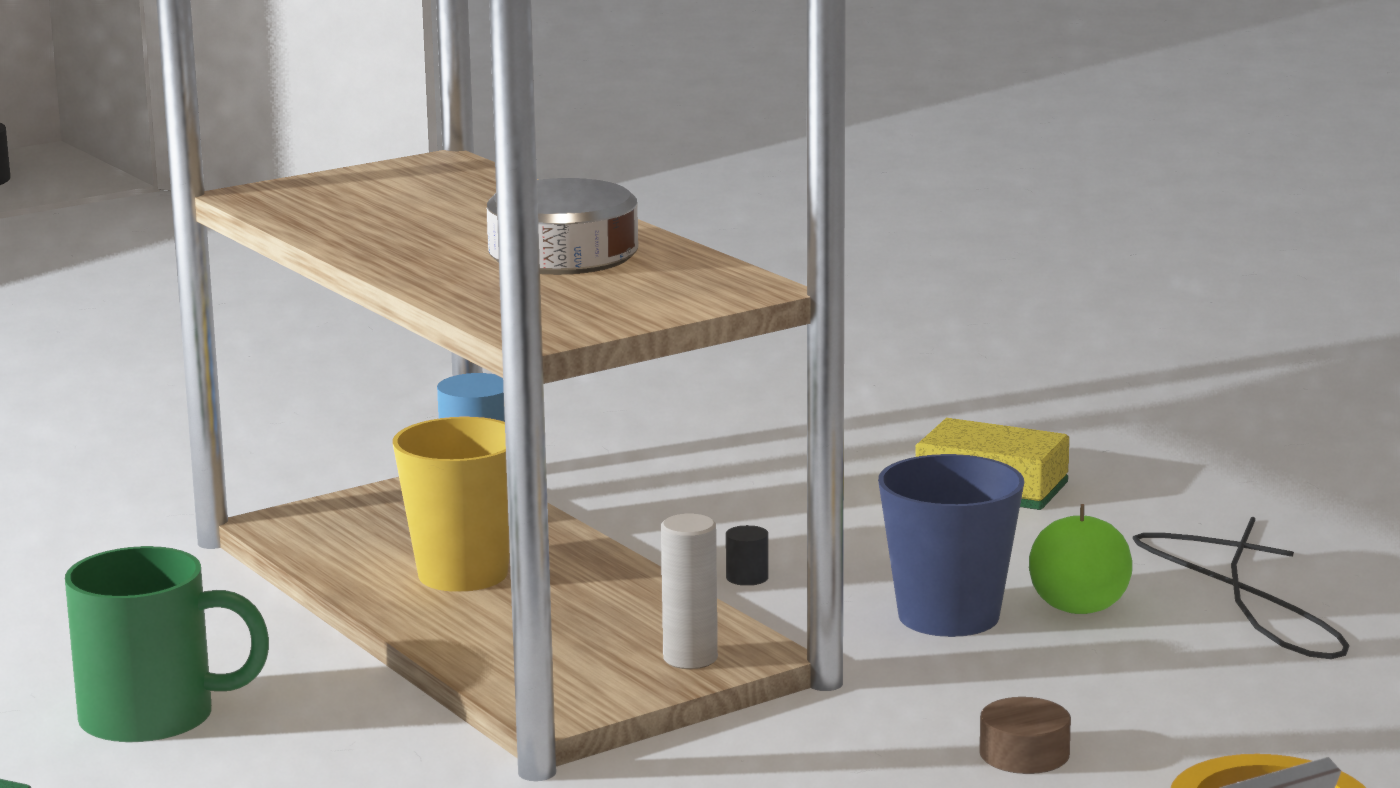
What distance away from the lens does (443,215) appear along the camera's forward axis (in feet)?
5.63

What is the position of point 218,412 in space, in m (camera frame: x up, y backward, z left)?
(-0.012, -1.813, 0.304)

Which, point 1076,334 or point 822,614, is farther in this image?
point 1076,334

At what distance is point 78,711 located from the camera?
1590 mm

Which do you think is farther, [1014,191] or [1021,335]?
[1014,191]

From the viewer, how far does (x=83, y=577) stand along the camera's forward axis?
62.82 inches

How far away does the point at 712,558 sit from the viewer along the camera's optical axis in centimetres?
160.1

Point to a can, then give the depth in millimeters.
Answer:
(579, 225), 1584 millimeters

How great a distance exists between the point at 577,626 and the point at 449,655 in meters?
0.08

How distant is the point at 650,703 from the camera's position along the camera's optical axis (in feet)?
5.17

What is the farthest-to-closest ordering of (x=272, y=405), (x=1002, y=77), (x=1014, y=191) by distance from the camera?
1. (x=1002, y=77)
2. (x=1014, y=191)
3. (x=272, y=405)

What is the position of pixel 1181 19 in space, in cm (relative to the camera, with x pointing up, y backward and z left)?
(43.4, -333.2, -55.8)

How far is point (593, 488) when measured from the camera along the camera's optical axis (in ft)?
6.33

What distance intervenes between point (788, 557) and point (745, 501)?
0.10 m

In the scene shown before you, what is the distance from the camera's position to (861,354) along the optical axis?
2.19 meters

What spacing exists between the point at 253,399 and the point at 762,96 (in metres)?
1.02

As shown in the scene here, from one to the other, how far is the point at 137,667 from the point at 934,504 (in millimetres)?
458

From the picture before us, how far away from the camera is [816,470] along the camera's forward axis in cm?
158.1
